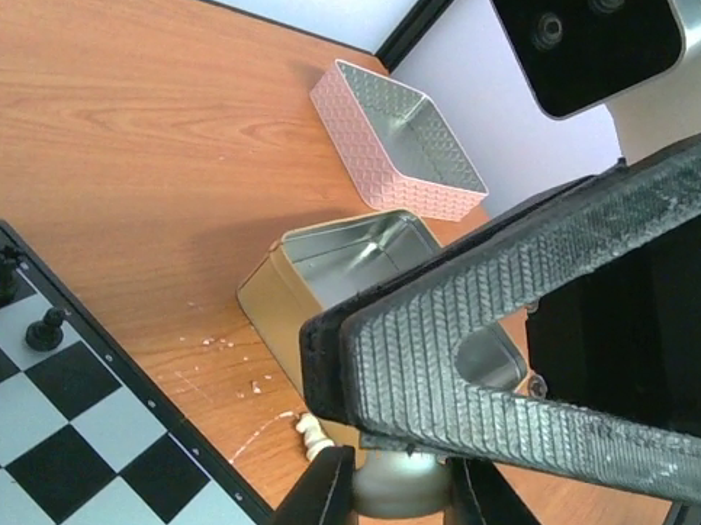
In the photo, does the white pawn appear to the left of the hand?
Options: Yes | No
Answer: Yes
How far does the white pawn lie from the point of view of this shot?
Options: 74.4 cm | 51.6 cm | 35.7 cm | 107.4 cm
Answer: 35.7 cm
